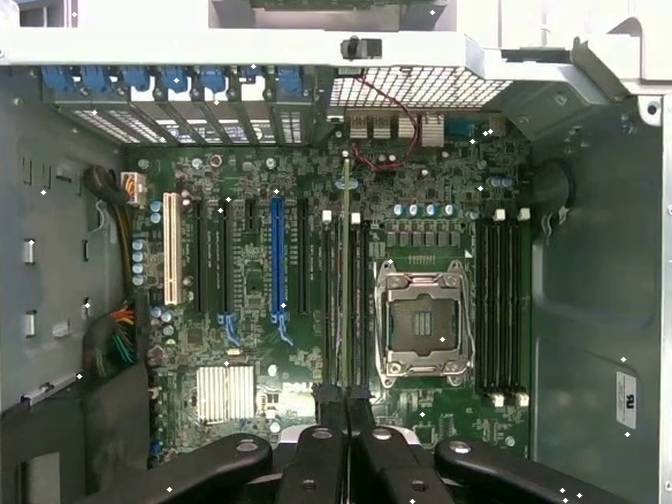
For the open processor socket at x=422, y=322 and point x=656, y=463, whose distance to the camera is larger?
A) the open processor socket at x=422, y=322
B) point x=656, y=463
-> A
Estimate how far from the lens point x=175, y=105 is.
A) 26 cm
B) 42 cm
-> A
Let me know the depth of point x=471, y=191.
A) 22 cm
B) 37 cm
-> B
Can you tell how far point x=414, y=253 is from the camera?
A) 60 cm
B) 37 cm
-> B
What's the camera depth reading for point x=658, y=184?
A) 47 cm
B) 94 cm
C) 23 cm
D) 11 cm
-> C
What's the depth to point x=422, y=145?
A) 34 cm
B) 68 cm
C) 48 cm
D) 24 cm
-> A
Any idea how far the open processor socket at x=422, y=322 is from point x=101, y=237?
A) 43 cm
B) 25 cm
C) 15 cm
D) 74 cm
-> B
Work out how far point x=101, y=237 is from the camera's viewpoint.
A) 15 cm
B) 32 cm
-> B
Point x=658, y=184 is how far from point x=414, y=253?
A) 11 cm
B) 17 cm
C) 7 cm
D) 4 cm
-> B
